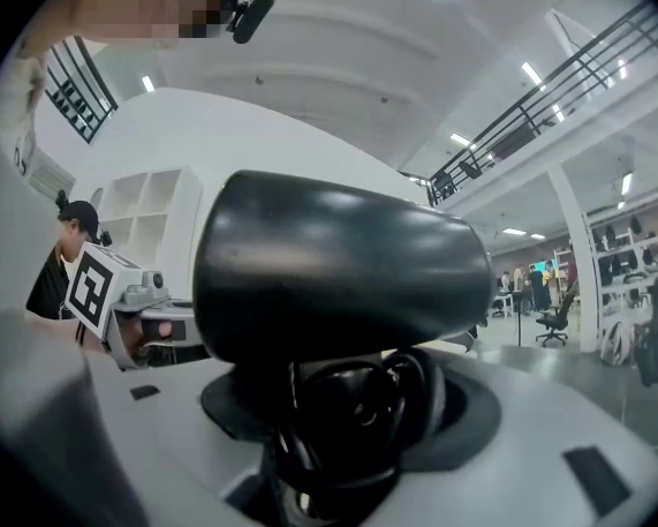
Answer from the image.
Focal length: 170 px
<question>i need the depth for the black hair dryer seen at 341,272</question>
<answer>about 61 mm</answer>
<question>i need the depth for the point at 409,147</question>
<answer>about 3768 mm</answer>
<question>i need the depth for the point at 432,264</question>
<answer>about 70 mm</answer>
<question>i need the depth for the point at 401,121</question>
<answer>about 3385 mm</answer>
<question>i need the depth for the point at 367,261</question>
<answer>about 64 mm</answer>
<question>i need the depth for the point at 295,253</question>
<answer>about 58 mm</answer>
